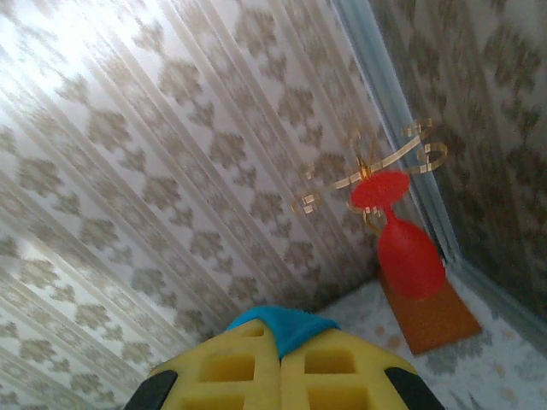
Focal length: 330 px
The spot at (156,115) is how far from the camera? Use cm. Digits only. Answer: 53.9
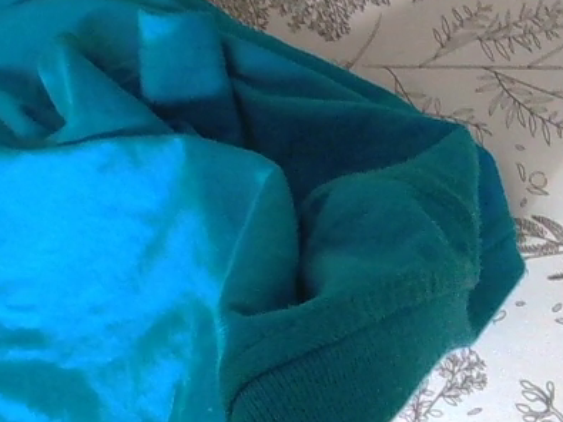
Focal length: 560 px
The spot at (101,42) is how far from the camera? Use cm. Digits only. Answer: 26.2
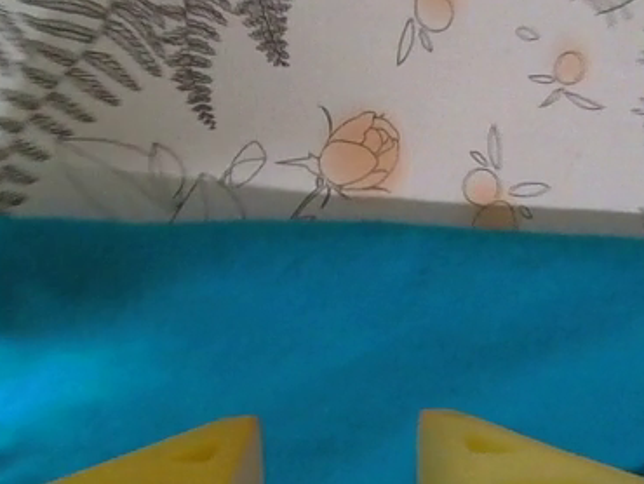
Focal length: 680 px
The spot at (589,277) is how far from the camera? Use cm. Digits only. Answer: 16.2
